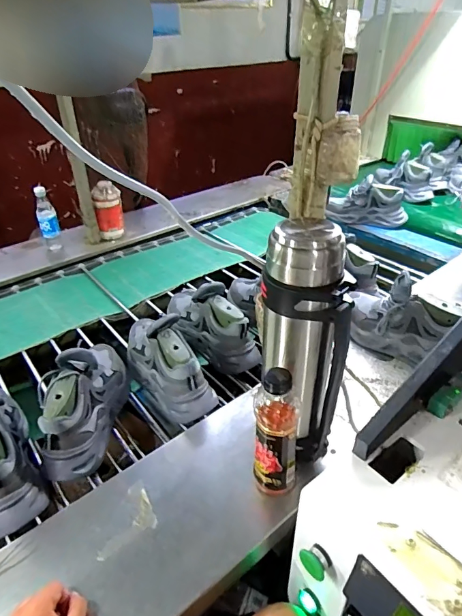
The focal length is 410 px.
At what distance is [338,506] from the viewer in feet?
1.618

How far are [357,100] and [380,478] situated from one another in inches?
82.03

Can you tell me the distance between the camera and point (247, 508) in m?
0.630

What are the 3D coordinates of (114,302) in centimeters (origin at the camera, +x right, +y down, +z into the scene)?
(-32.8, -1.6, 115.1)

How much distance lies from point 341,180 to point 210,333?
17.99 inches

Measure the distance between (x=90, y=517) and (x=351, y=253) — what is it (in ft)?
2.782

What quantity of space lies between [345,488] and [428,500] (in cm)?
9.7

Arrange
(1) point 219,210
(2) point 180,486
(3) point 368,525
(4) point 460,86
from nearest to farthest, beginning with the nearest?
1. (3) point 368,525
2. (2) point 180,486
3. (1) point 219,210
4. (4) point 460,86

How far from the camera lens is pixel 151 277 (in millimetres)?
1236

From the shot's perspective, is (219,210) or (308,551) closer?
(308,551)

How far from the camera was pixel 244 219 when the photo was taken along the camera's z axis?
65.07 inches

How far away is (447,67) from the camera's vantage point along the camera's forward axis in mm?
1839

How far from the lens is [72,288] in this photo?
1214 millimetres

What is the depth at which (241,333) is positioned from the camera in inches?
34.21

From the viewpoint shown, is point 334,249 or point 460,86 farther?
point 460,86

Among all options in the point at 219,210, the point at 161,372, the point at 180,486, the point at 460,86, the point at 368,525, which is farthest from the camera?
the point at 460,86

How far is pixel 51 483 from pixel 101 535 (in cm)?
15.3

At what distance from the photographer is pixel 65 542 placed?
58.9 centimetres

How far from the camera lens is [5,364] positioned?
3.755 feet

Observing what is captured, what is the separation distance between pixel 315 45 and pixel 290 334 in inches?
14.68

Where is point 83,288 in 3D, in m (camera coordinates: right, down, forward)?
(-0.435, -0.057, 1.207)

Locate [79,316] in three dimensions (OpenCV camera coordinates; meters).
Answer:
(-0.402, 0.023, 1.087)

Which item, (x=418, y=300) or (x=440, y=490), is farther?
(x=418, y=300)
